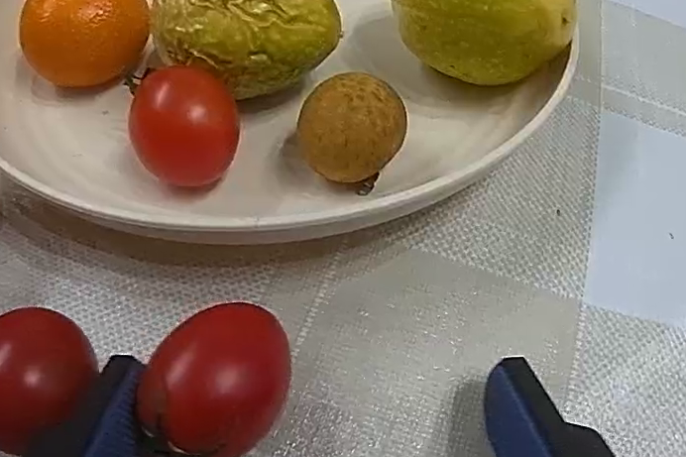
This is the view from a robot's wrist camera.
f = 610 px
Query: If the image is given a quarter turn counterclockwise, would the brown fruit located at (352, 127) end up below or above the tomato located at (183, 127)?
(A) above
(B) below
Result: (A) above
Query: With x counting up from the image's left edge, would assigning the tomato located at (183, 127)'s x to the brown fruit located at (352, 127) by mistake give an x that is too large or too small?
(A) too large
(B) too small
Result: (B) too small
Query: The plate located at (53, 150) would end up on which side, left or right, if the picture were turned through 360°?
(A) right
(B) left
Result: (B) left
